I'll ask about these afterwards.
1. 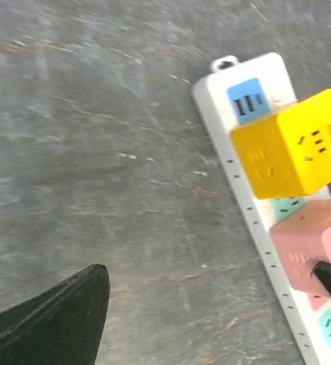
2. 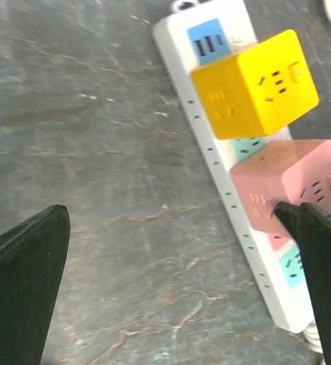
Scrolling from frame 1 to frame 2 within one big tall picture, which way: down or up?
down
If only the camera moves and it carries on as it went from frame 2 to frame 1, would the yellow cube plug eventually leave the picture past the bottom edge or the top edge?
the bottom edge
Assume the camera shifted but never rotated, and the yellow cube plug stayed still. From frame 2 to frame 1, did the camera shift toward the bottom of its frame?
no
